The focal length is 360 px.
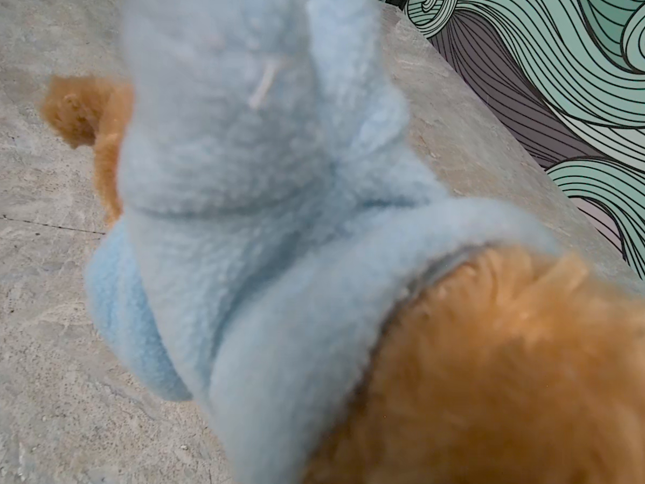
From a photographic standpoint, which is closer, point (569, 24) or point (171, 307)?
point (171, 307)

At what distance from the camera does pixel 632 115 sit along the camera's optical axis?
0.45 m

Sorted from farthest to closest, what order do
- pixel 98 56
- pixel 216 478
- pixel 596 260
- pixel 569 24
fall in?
1. pixel 569 24
2. pixel 596 260
3. pixel 98 56
4. pixel 216 478

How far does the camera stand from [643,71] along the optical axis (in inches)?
17.07

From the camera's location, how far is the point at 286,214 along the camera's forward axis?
5.5 centimetres

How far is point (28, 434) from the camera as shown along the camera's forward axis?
155 millimetres

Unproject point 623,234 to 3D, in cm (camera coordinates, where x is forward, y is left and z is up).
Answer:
(46.9, -41.0, 1.0)

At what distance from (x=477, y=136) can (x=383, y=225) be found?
49.4 cm

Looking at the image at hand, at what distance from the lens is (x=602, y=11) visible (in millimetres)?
462

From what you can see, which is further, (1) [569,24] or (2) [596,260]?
(1) [569,24]

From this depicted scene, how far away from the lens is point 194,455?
169 mm

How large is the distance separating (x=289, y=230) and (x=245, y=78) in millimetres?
21

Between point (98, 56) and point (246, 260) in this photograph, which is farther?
point (98, 56)

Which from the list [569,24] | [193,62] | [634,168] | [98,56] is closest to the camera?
[193,62]

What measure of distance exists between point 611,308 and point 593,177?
566mm

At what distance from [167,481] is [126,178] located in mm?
152

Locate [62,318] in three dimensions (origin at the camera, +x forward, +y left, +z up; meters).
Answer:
(0.183, 0.123, -0.034)

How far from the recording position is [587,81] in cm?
48.5

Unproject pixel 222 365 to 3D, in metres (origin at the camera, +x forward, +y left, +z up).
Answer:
(0.061, 0.016, -0.019)

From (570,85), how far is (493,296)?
0.60 metres

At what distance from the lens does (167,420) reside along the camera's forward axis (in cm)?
17.3

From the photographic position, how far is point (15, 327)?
0.17m
